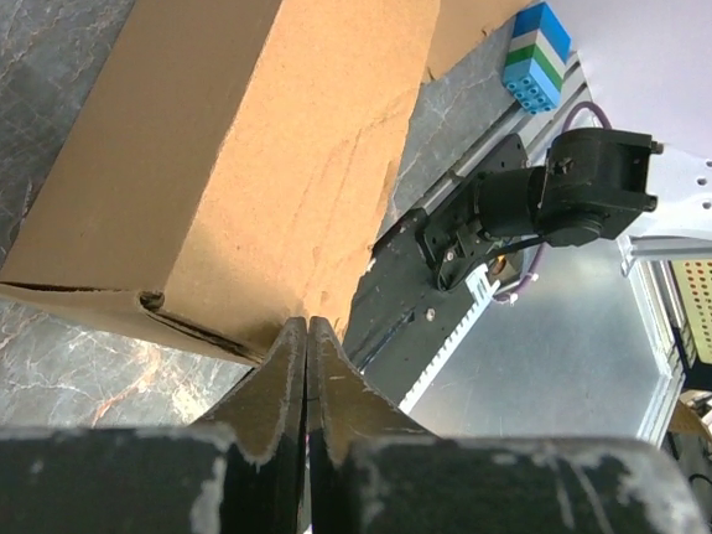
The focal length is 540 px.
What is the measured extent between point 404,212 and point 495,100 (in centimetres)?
19.5

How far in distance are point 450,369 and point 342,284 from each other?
1.158 ft

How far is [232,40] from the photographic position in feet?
0.551

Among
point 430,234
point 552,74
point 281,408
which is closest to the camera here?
point 281,408

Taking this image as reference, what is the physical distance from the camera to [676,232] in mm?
428

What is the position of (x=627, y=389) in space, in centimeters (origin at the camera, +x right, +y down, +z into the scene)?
(37.5, 17.1, 77.6)

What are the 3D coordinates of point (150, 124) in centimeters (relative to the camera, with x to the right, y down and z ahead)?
(-7.4, -5.1, 18.6)

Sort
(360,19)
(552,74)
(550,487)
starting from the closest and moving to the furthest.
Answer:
(550,487), (360,19), (552,74)

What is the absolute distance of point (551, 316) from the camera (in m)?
0.634

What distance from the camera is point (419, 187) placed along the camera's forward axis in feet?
1.575

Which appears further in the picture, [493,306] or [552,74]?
[552,74]

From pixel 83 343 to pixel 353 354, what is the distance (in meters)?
0.202

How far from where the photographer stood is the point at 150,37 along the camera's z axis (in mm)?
242

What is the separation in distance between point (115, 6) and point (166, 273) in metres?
0.243

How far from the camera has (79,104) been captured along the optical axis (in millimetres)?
280

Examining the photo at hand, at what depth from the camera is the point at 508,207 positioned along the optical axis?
48.9cm

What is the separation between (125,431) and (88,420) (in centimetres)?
29.1

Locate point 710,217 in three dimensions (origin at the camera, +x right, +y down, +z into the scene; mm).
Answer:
(259, -37, 412)

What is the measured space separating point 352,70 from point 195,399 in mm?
233

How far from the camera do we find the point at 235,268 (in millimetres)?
141

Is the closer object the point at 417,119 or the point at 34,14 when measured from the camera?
the point at 34,14

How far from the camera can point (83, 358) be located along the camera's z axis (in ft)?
0.917

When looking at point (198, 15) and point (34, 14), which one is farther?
point (34, 14)
